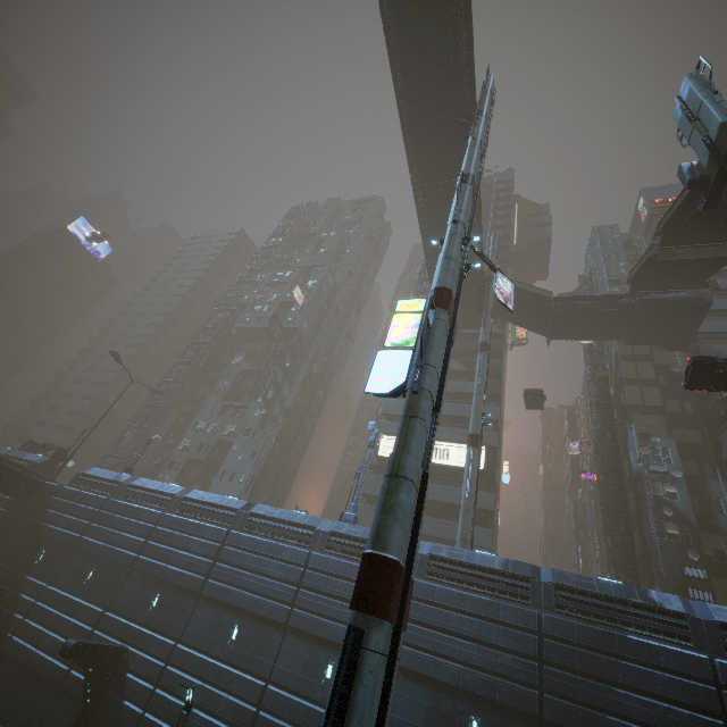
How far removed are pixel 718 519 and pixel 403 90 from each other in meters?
39.3

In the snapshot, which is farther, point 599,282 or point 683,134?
point 599,282

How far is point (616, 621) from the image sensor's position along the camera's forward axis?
16.0m

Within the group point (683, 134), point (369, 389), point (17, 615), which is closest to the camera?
point (369, 389)

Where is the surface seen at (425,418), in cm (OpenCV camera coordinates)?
(172, 153, 1008)

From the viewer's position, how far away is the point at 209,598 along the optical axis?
20953 millimetres

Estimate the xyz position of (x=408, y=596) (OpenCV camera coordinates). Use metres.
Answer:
(1.06, 5.54, 8.62)

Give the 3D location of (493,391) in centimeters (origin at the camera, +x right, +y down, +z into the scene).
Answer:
(1362, 291, 3806)

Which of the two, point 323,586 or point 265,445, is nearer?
point 323,586

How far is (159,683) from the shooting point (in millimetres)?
18766

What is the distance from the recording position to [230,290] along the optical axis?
68.3 meters

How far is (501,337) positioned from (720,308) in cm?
1982

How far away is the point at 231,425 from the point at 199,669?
108 ft

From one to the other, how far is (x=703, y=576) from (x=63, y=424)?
80.1 m

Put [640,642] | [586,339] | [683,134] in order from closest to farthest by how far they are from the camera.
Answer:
[640,642] → [683,134] → [586,339]

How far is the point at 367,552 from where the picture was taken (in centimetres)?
798

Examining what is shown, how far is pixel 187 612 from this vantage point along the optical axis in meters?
20.9

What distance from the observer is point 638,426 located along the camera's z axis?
103ft

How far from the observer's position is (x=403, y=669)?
54.4 feet

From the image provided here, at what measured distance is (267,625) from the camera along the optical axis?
63.4 feet

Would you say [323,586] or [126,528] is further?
[126,528]

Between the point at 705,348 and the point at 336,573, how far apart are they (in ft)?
121

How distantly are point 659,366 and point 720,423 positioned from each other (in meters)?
7.80
